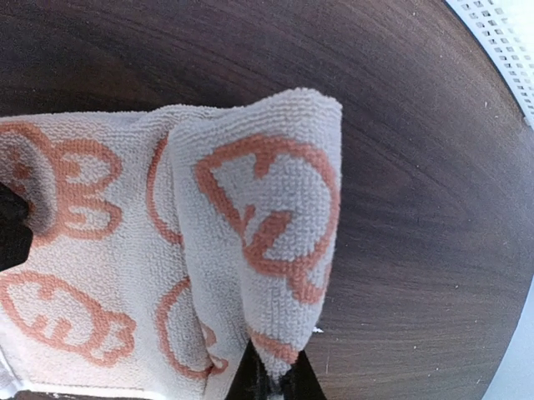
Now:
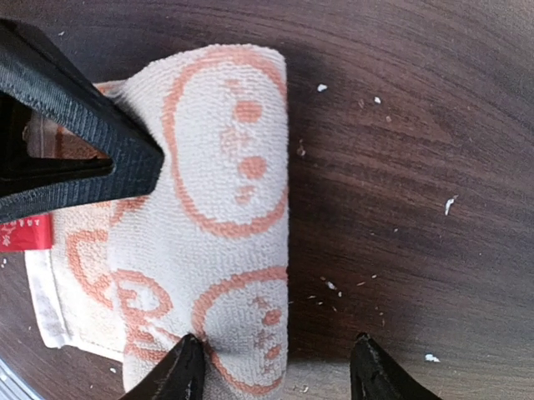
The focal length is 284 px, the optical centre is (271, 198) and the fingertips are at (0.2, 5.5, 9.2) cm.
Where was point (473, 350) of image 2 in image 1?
[349, 320]
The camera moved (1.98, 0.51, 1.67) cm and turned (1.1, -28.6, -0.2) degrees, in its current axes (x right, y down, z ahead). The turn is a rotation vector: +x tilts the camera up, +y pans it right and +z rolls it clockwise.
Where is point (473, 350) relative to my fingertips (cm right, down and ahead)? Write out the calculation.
In image 1: (349, 320)
Lens distortion: too large to triangulate
Depth by eye: about 9.5 cm
Right of the camera: about 9.4 cm
Down from the camera: about 7.1 cm
From the fingertips = (right, down, depth) - fingertips = (9.4, 7.1, 9.5) - (0.2, 5.5, 9.2) = (9.2, 1.6, 0.3) cm
Between the fingers? no
